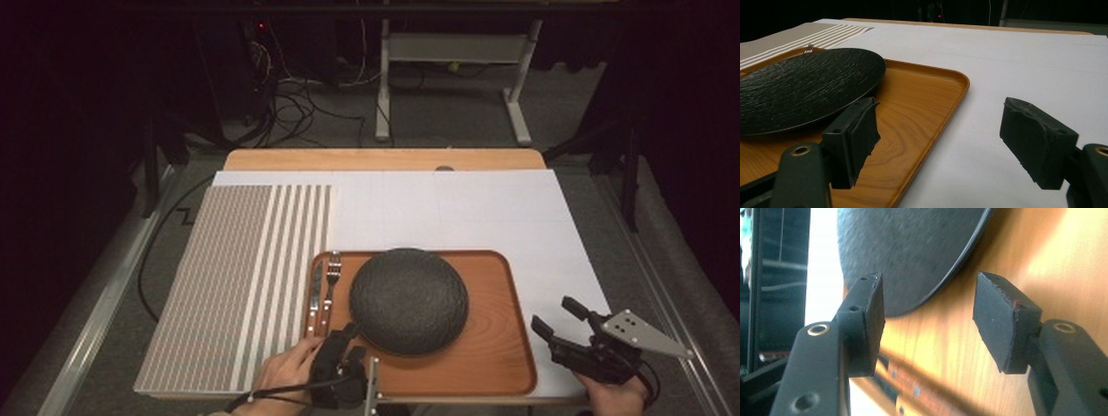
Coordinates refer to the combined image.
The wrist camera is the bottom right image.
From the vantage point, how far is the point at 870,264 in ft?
0.690

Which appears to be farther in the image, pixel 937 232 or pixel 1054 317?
pixel 937 232

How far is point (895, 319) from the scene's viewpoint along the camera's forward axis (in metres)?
0.193

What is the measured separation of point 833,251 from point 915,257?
176 millimetres

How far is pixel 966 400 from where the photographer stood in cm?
14.0

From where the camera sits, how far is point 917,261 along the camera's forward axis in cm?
15.8

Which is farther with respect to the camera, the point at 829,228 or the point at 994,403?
the point at 829,228

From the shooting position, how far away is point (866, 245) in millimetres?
214

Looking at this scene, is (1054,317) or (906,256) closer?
(1054,317)

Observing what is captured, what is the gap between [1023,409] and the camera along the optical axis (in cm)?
11.2

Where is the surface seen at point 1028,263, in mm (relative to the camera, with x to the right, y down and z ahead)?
(47, -22, 106)

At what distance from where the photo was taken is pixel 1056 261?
0.097m

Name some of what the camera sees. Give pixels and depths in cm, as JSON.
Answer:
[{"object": "plate", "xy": [915, 230], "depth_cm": 15.9}]

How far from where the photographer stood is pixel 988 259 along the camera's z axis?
122 millimetres

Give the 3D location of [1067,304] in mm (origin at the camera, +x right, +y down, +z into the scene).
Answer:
(58, -3, 95)

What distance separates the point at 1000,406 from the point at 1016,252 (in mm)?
79

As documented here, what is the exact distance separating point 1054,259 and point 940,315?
0.074m

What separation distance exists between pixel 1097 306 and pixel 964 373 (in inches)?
3.00
